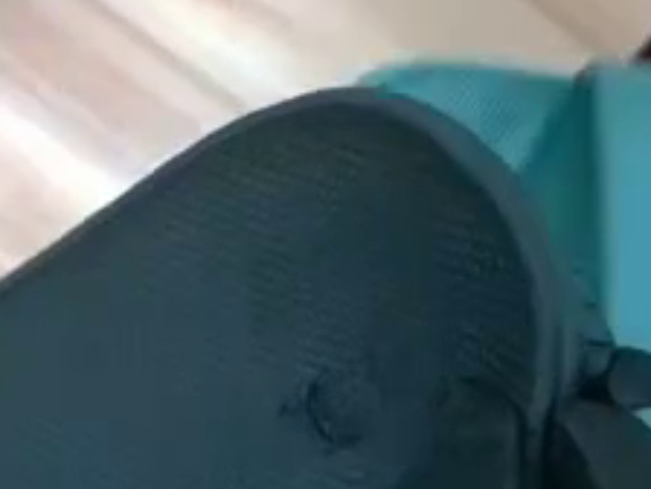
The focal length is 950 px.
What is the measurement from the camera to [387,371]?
0.119 metres

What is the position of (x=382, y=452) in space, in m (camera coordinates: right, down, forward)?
(0.007, 0.026, 0.118)

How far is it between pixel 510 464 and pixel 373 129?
59 millimetres

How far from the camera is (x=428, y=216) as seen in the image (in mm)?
120

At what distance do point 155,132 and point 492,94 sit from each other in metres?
0.082

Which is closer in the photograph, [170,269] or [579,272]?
[170,269]

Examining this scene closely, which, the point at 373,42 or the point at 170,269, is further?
the point at 373,42

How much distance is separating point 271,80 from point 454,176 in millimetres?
131

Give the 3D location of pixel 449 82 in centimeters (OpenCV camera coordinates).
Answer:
(3.0, -3.8, 22.3)

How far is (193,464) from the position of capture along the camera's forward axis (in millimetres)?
131

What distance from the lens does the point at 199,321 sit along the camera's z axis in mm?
134

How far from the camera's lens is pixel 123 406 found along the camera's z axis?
137 mm

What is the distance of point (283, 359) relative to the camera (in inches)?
5.00

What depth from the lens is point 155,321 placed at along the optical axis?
137 mm

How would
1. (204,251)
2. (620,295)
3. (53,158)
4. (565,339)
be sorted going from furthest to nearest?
1. (53,158)
2. (620,295)
3. (204,251)
4. (565,339)

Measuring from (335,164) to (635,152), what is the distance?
8.9cm

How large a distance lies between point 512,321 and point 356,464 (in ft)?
0.091

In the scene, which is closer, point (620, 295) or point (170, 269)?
point (170, 269)

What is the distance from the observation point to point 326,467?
0.398ft

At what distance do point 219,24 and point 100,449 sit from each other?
137 millimetres

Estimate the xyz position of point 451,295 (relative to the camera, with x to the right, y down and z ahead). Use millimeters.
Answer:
(16, 6, 116)

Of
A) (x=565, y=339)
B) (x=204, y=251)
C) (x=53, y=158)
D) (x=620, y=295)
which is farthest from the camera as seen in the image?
(x=53, y=158)

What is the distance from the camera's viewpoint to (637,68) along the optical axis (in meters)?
0.203
